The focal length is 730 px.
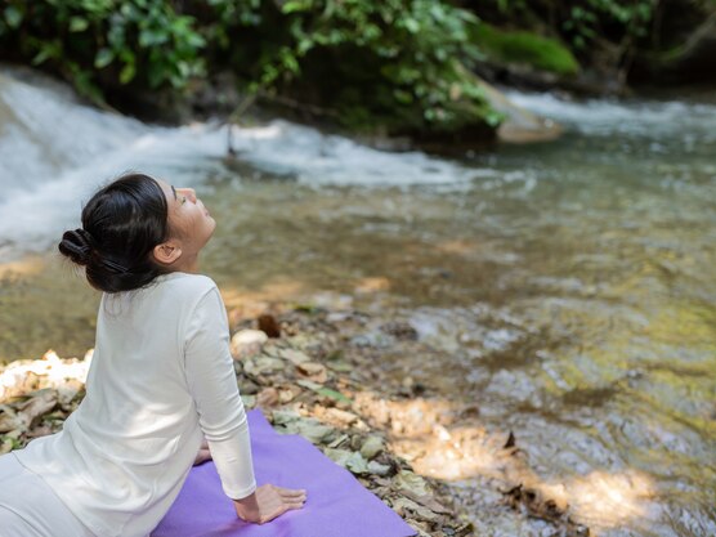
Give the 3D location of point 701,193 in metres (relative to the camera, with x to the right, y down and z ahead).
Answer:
(3.16, -0.69, 6.73)

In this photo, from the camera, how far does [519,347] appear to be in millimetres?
3701

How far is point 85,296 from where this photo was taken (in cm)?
401

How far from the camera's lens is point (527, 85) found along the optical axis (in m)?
12.8

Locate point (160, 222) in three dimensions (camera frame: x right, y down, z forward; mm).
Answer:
(-482, -113, 1774)

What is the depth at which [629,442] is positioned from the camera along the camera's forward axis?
2.94 m

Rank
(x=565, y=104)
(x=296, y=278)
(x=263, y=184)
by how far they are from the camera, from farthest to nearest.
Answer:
(x=565, y=104), (x=263, y=184), (x=296, y=278)

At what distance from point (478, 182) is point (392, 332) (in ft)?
11.9

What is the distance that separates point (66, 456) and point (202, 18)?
8.21 m

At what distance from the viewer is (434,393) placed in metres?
3.24

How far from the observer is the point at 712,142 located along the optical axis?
9.31 m

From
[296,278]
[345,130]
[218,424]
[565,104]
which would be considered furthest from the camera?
[565,104]

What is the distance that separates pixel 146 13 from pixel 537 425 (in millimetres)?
6610

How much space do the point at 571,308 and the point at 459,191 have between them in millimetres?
2719

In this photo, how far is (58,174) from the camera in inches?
253

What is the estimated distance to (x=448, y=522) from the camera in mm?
2327

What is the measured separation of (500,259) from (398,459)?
251 cm

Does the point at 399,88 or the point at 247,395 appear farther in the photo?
the point at 399,88

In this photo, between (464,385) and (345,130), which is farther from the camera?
(345,130)

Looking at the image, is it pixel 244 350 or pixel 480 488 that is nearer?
pixel 480 488

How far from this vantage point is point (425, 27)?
8.77 metres

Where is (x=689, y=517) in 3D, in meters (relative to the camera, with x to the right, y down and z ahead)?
(1.14, 0.86, 2.52)

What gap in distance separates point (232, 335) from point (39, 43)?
19.0ft
